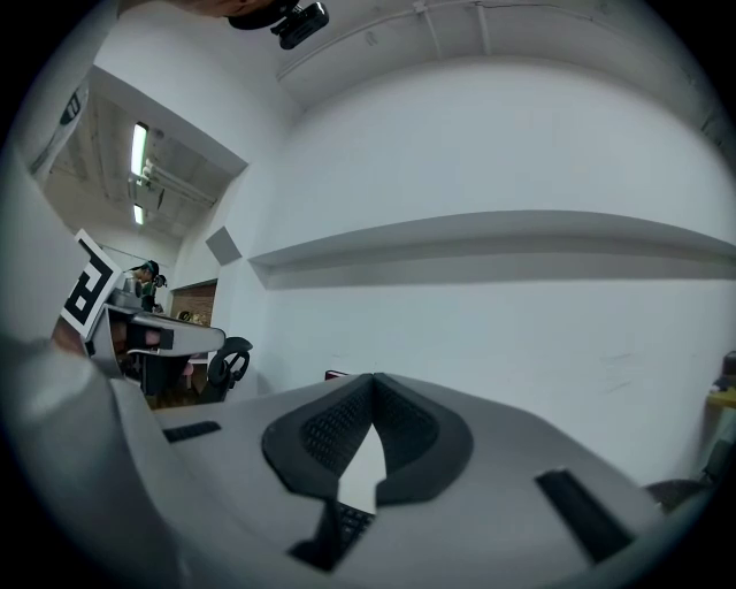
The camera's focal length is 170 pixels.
larger camera distance point (406, 403) or point (510, 258) - Point (510, 258)
point (294, 326) depth from viewpoint - 76 cm
z offset point (301, 304) from point (411, 372) - 25 cm
nearest pick (point (261, 214), point (317, 199)) - Point (317, 199)
point (261, 214) → point (510, 258) length - 114 cm
